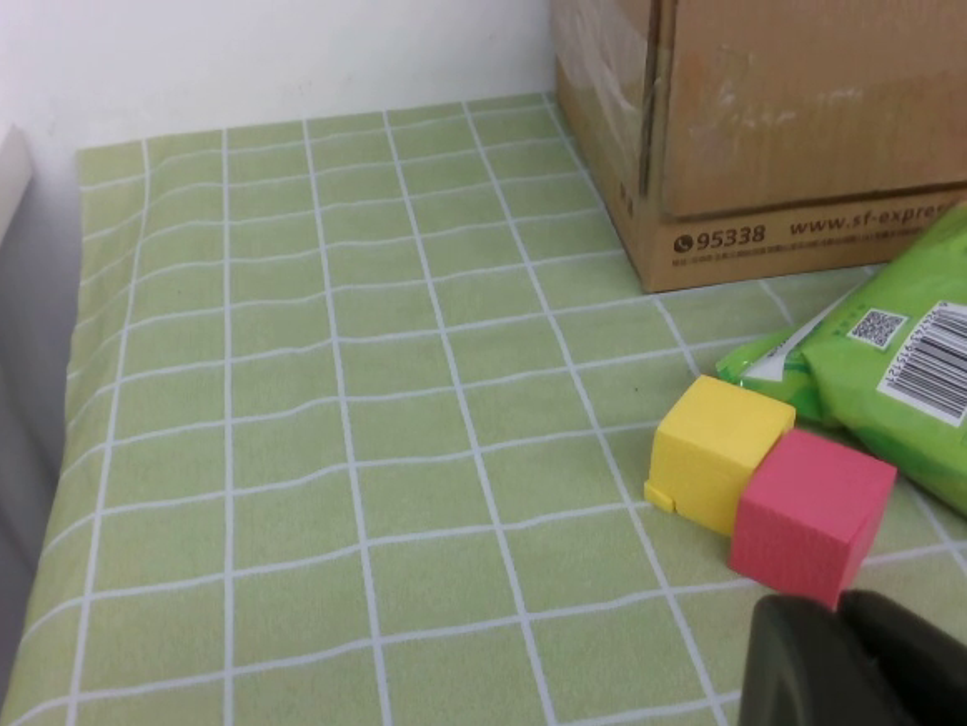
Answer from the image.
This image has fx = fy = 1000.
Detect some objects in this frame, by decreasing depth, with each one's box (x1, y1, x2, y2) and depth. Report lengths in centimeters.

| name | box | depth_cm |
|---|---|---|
| brown cardboard box | [553, 0, 967, 290] | 41.2 |
| green plastic package | [717, 205, 967, 515] | 35.1 |
| yellow cube | [644, 376, 796, 536] | 34.1 |
| red cube | [729, 430, 895, 608] | 31.4 |

